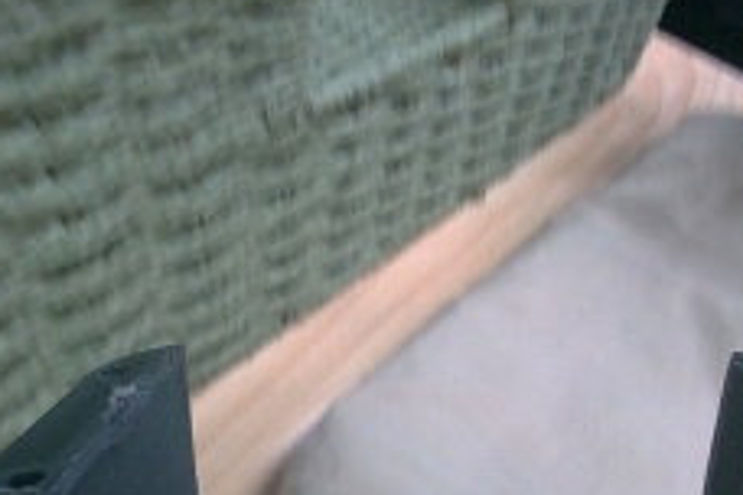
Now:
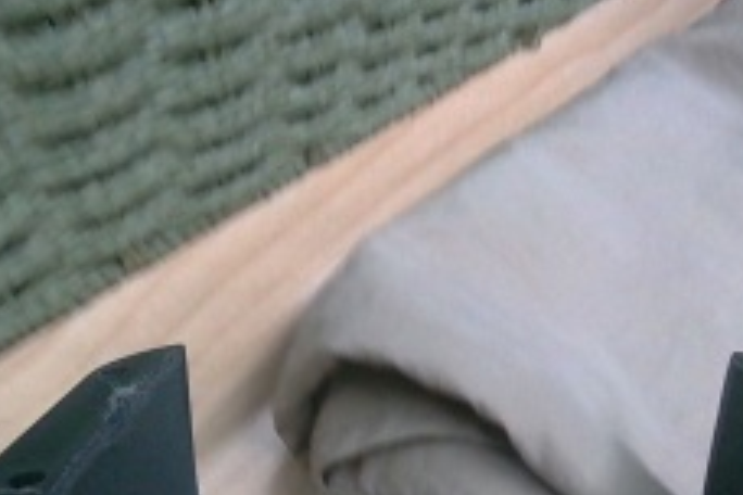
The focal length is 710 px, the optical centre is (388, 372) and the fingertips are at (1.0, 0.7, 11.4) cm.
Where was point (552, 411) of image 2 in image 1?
out of view
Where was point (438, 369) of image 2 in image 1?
out of view
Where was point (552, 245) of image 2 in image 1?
[495, 393]
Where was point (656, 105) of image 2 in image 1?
[584, 255]
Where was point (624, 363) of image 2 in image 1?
[559, 494]
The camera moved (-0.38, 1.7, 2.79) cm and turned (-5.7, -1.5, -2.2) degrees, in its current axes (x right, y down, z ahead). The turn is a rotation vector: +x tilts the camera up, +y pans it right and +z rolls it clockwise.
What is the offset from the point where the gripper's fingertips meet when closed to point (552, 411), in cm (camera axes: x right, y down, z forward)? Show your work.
Same point in image 1: out of view, so can't triangulate
Depth ≈ 10.8 cm
Right of the camera = (x - centre x) × depth / focal length = (552 - 388) × 10.8 / 710 = 2.5 cm
Down from the camera = (y - centre y) × depth / focal length = (411 - 372) × 10.8 / 710 = 0.6 cm
From the fingertips = (right, down, depth) - fingertips = (2.5, 0.6, 10.8) - (1.0, 0.7, 11.4) = (1.5, -0.1, -0.6) cm
Between the fingers? yes
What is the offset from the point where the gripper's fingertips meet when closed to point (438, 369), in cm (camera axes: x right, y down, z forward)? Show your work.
Same point in image 1: out of view, so can't triangulate
Depth ≈ 10.9 cm
Right of the camera = (x - centre x) × depth / focal length = (438 - 388) × 10.9 / 710 = 0.8 cm
Down from the camera = (y - centre y) × depth / focal length = (369 - 372) × 10.9 / 710 = 0.0 cm
From the fingertips = (right, down, depth) - fingertips = (0.8, 0.0, 10.9) - (1.0, 0.7, 11.4) = (-0.2, -0.7, -0.5) cm
Between the fingers? yes
